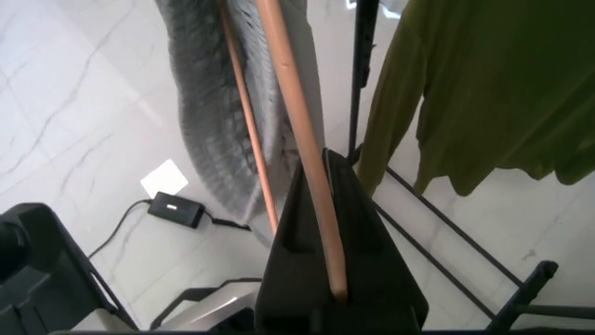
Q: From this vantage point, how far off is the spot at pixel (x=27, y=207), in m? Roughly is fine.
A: In this image, the depth of the spot at pixel (x=27, y=207) is roughly 0.45 metres.
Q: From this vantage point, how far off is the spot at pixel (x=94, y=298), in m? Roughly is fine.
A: In this image, the depth of the spot at pixel (x=94, y=298) is roughly 0.39 metres.
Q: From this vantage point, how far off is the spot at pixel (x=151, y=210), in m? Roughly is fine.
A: In this image, the depth of the spot at pixel (x=151, y=210) is roughly 1.18 metres.
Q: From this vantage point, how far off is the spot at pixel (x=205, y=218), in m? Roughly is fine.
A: In this image, the depth of the spot at pixel (x=205, y=218) is roughly 1.19 metres.
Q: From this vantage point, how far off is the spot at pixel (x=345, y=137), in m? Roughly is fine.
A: In this image, the depth of the spot at pixel (x=345, y=137) is roughly 1.27 metres.
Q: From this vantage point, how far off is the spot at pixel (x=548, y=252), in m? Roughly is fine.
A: In this image, the depth of the spot at pixel (x=548, y=252) is roughly 0.99 metres.
